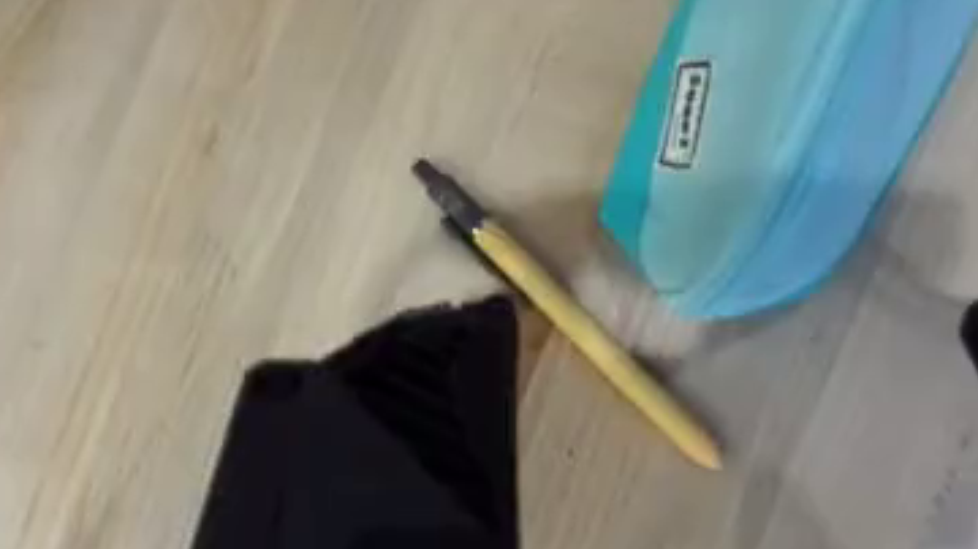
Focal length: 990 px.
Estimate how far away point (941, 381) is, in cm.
32.4
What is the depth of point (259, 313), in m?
0.36
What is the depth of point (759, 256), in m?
0.28
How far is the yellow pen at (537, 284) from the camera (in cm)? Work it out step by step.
Physical size ≈ 14.6 cm
Opposite edges: (417, 164), (719, 466)
Apparent size = √((719 − 417)² + (466 − 164)²) = 427 px
Depth = focal length × physical size / apparent size = 990 × 14.6 / 427 = 33.9 cm
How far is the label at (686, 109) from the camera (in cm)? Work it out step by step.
Physical size ≈ 3.1 cm
Opposite edges: (675, 166), (697, 60)
Apparent size = √((697 − 675)² + (166 − 60)²) = 108 px
Depth = focal length × physical size / apparent size = 990 × 3.1 / 108 = 28.4 cm
